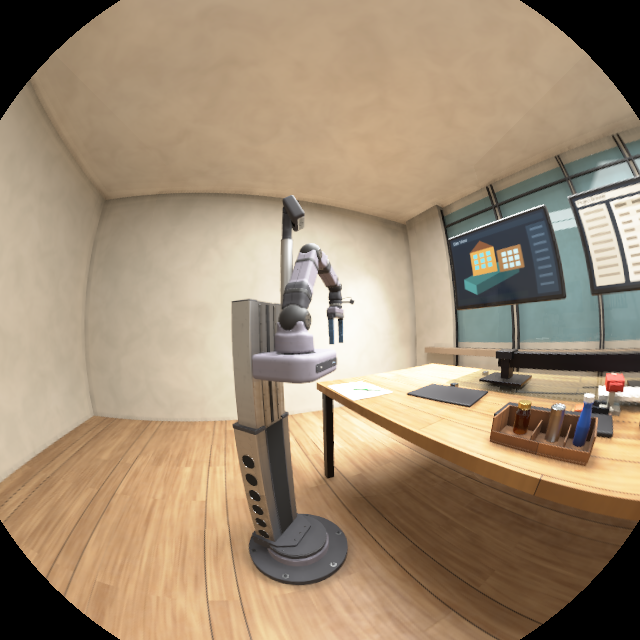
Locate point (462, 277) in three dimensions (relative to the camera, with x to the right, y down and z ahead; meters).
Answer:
(0.881, -0.263, 1.199)

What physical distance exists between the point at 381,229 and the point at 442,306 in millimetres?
1588

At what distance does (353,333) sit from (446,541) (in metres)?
2.705

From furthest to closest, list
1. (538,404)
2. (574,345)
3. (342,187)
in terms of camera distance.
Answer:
(342,187) > (574,345) > (538,404)

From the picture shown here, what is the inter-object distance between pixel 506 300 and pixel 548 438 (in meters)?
0.817

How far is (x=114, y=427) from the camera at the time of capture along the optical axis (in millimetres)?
1628

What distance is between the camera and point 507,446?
40.4 centimetres

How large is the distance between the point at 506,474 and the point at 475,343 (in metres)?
2.820

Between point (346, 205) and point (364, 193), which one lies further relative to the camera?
point (346, 205)

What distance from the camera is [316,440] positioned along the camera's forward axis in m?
2.017

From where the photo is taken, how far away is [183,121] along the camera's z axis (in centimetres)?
120.9

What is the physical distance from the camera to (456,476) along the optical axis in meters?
1.140

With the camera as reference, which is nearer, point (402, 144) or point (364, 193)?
point (402, 144)

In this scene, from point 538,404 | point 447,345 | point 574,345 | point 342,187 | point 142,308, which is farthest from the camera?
point 447,345

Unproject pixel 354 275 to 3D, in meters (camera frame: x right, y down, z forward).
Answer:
(0.497, -0.642, 3.211)

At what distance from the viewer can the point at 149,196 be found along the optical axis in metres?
2.144

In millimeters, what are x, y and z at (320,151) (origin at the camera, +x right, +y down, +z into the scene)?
(5, -1777, 1942)

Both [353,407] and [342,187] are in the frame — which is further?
[342,187]

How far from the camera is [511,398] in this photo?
2.392 feet

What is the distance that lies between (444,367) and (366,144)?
2265 mm

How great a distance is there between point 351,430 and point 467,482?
1.361m

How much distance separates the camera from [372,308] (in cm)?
329.5

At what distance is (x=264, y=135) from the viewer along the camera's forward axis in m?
1.638
